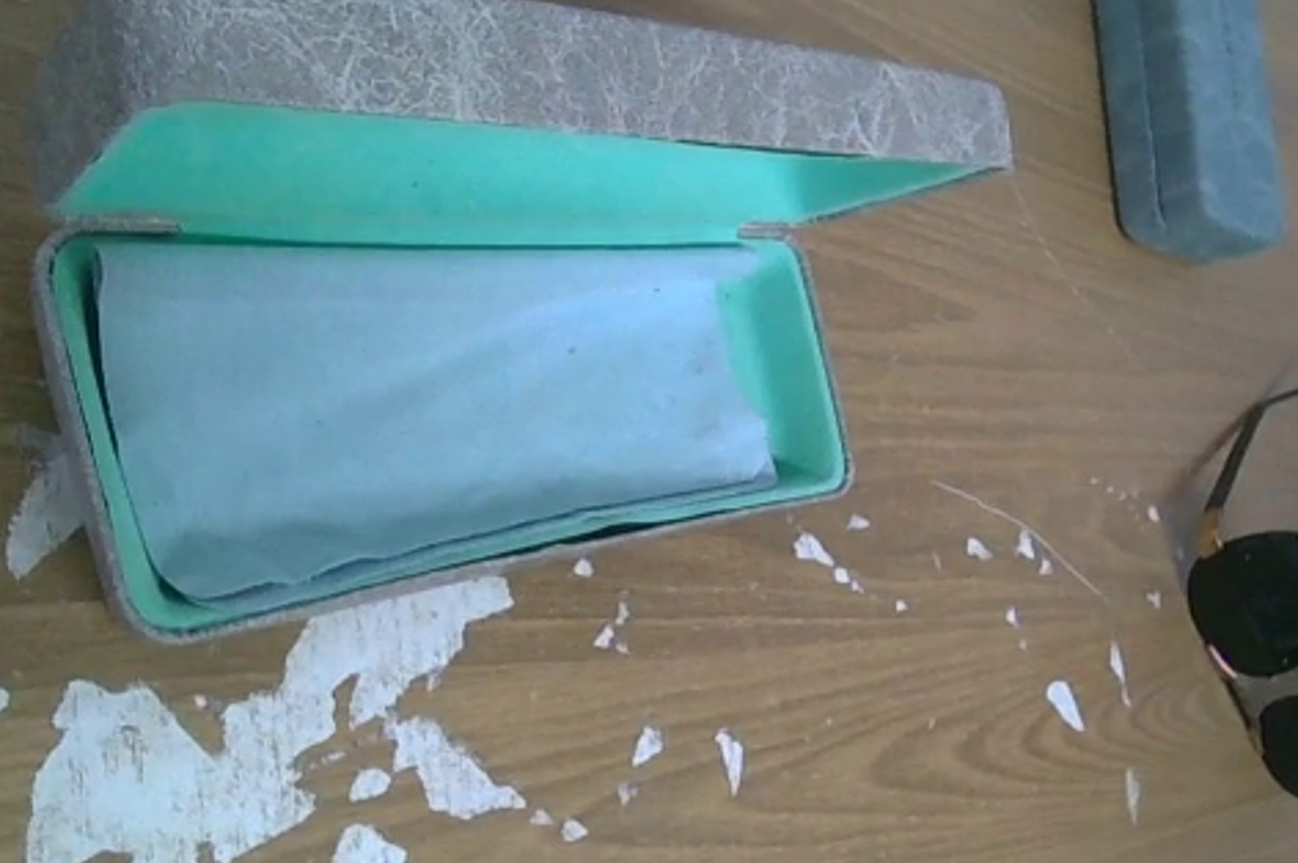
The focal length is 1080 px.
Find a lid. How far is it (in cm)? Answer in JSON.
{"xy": [226, 92], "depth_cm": 11.4}
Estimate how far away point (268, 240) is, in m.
0.181
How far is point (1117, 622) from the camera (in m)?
0.369
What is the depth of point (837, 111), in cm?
17.8
